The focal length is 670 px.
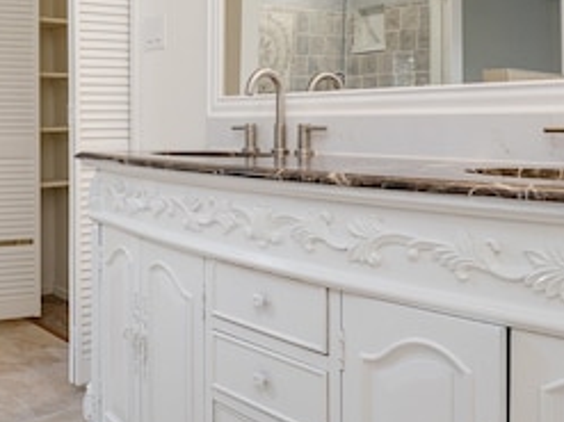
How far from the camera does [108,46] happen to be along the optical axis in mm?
2546

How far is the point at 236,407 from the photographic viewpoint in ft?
4.68

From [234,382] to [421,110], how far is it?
816 millimetres

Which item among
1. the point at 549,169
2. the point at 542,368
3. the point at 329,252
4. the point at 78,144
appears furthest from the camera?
the point at 78,144

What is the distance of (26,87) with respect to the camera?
10.7 ft

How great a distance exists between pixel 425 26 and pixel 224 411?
105 cm

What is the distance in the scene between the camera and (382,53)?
1.84 meters

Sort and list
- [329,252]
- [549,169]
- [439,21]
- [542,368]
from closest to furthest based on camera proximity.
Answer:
[542,368] → [329,252] → [549,169] → [439,21]

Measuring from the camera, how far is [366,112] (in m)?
1.87

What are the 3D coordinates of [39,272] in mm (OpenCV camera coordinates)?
(-1317, 334, 3523)

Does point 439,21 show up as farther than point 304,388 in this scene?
Yes

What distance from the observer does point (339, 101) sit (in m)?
1.94

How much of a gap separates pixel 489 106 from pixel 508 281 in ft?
2.32

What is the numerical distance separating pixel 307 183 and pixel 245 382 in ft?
1.48

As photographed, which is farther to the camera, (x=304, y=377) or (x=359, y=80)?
(x=359, y=80)

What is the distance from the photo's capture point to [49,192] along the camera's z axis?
12.5ft

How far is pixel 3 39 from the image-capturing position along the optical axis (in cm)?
316

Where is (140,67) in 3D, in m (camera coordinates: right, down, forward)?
(-0.57, -0.58, 2.58)

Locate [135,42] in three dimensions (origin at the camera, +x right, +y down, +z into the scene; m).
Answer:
(-0.59, -0.68, 2.57)

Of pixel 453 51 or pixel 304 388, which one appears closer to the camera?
pixel 304 388

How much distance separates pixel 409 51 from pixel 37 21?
223cm

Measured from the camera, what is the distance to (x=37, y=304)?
3465 millimetres

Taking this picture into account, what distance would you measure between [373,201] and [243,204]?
12.7 inches
